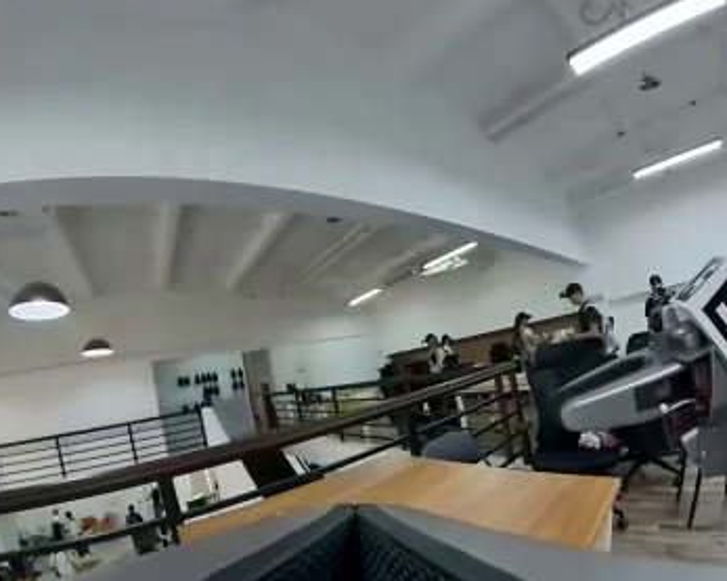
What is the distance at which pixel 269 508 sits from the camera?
921mm

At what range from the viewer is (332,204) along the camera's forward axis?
5.872 feet

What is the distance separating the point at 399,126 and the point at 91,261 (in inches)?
191.20

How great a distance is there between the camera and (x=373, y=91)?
2249mm

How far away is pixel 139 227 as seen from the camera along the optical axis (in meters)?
3.956

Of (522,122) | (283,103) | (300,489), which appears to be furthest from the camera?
(522,122)

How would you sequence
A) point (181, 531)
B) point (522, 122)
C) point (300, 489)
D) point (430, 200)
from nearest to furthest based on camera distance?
point (181, 531), point (300, 489), point (430, 200), point (522, 122)

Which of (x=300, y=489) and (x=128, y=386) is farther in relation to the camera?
(x=128, y=386)

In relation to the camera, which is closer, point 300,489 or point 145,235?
point 300,489

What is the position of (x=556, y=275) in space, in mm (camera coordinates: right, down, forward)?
(3375, -353, 5157)

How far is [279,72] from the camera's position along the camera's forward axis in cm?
176.5

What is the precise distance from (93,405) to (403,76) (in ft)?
22.923

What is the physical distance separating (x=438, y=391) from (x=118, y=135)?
2.195 m

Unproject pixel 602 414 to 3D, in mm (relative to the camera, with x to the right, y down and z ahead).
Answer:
(183, 86, 195)

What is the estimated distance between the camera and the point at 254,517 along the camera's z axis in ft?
2.805

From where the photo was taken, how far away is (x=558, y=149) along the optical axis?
357.9cm

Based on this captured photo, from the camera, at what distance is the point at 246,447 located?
111.6 centimetres

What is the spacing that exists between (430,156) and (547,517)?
242.2cm

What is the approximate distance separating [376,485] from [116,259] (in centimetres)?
535.0

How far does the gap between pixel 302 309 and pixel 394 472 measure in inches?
260.09

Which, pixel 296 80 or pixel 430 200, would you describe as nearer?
pixel 296 80

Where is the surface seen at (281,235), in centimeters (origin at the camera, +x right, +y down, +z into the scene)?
(-130.4, -89.9, 505.6)

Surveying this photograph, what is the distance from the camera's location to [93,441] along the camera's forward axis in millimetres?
4362
